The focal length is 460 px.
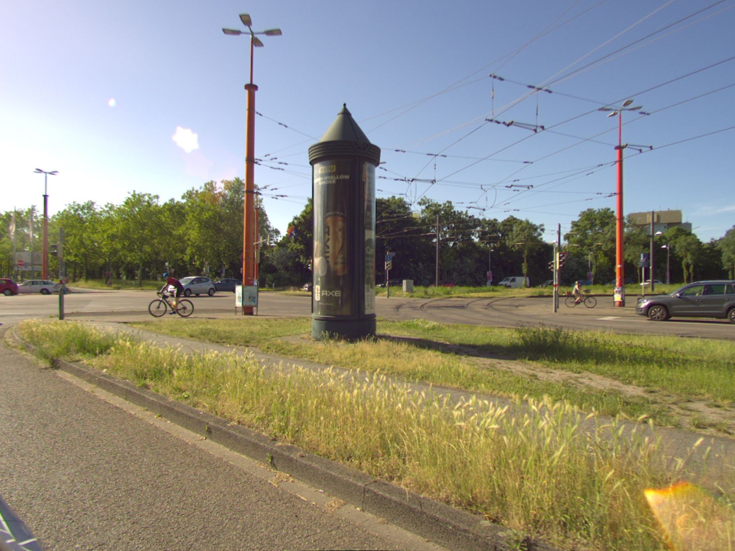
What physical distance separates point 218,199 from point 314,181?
66710mm

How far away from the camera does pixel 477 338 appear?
11.0 m

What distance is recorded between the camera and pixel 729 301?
1789 centimetres

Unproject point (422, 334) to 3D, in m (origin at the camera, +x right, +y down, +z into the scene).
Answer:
(1.45, 1.51, 12.18)

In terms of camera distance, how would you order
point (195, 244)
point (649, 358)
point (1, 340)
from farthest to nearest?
point (195, 244) → point (1, 340) → point (649, 358)

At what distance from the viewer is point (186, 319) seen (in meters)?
17.8

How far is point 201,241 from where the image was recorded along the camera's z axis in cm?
7334

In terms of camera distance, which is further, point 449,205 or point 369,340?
point 449,205

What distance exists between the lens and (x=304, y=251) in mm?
62468

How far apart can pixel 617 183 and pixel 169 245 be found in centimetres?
6122

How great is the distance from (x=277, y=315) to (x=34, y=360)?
1378 centimetres

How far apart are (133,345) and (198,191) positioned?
71537mm

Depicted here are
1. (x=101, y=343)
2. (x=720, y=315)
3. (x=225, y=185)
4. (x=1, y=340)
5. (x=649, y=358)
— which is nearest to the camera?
(x=649, y=358)

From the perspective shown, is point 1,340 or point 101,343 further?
point 1,340

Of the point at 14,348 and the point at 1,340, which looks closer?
the point at 14,348

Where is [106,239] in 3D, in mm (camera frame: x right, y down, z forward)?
(-36886, -4970, 63684)

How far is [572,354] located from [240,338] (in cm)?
691

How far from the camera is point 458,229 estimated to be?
247 ft

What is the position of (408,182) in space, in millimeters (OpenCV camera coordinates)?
(1586, -3507, 17746)

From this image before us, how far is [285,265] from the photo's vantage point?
221 feet

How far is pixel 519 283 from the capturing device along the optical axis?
67.2 meters

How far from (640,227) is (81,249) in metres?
81.1

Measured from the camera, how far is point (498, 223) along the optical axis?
248ft
